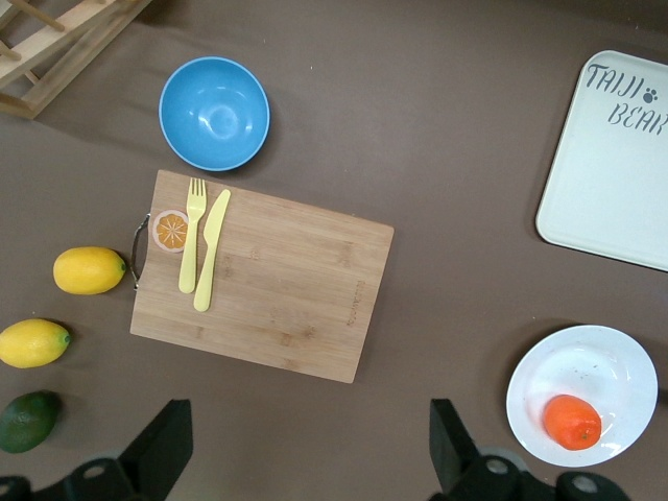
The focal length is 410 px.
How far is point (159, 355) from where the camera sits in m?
0.588

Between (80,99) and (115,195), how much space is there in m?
0.132

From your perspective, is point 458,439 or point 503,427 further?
point 503,427

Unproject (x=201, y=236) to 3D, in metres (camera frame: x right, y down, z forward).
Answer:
(-0.185, -0.025, 0.551)

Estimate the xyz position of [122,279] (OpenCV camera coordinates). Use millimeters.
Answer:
(-305, 34, 570)

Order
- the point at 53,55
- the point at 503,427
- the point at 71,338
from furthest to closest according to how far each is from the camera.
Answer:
the point at 503,427, the point at 71,338, the point at 53,55

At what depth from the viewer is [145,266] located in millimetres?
558

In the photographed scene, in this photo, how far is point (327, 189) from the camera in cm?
56.1

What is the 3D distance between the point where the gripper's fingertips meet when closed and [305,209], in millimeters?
409

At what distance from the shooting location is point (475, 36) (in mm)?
536

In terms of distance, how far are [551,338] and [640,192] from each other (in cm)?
24.4

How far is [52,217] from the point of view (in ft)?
1.821

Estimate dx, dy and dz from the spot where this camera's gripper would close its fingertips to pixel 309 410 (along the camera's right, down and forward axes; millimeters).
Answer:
(-32, 172, 443)

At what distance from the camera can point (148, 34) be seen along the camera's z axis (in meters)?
0.524

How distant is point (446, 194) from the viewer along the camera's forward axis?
1.858ft

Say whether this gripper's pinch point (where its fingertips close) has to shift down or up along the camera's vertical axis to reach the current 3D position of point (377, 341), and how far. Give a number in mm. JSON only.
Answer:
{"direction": "down", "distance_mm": 65}

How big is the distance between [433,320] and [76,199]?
0.531 meters

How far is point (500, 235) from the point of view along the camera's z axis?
0.577m

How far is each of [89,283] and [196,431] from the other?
0.880ft

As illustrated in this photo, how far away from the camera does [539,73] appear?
54.5cm

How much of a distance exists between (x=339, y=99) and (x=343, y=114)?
0.065ft

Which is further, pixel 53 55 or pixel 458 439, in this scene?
pixel 53 55

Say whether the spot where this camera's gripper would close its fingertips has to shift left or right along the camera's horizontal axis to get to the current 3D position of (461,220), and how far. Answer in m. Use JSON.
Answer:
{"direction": "right", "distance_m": 0.186}

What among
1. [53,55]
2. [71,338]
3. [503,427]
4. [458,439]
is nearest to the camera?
[458,439]

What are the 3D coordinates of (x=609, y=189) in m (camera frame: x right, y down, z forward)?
(0.386, -0.093, 0.570)

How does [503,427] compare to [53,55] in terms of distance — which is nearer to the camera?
[53,55]

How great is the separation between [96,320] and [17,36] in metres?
0.387
